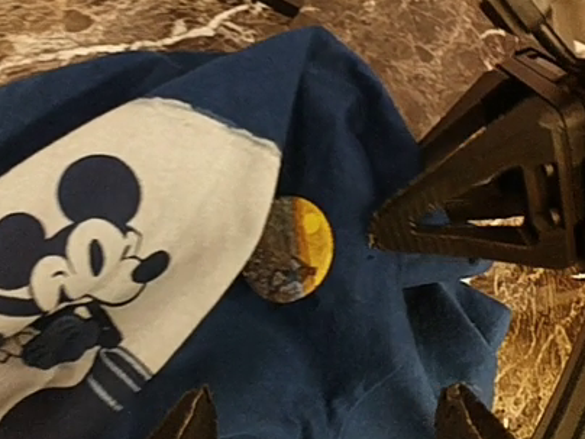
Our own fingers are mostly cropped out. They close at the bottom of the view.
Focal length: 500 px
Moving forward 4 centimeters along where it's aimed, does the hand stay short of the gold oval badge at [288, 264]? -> yes
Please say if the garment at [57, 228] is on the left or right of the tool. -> left
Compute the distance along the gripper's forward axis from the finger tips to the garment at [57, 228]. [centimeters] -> 5.8
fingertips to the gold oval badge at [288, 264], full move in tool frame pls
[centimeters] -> 0.9 left, 2.9 down and 9.4 forward
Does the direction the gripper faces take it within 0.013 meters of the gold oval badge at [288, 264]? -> no
